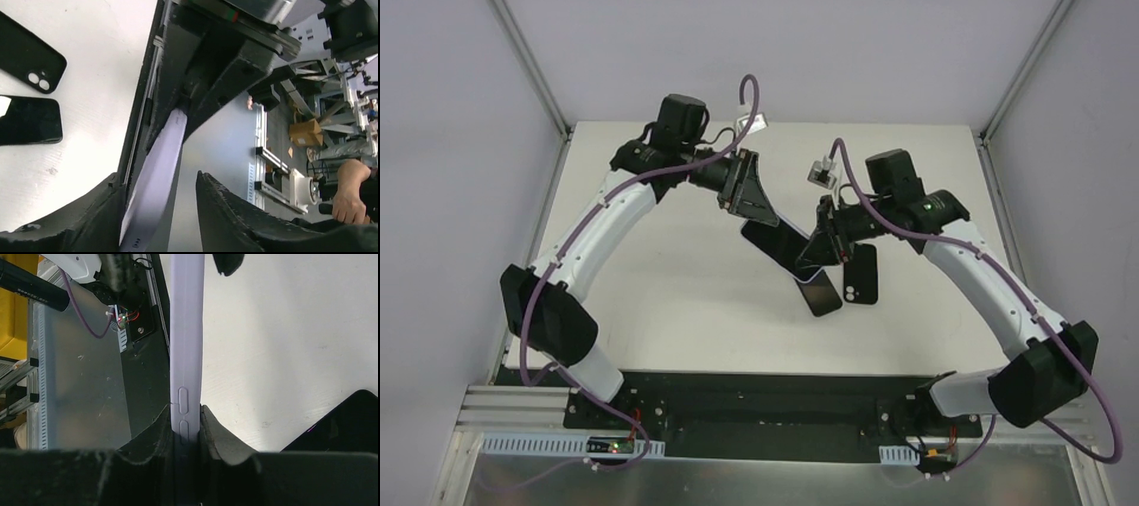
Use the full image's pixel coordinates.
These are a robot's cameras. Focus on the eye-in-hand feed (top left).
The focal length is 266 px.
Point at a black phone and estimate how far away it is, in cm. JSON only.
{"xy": [2, 119], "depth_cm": 36.4}
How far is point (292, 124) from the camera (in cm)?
364.6
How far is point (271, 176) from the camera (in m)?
0.958
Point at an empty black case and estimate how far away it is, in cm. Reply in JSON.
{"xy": [7, 42], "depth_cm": 38.8}
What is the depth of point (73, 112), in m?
0.451
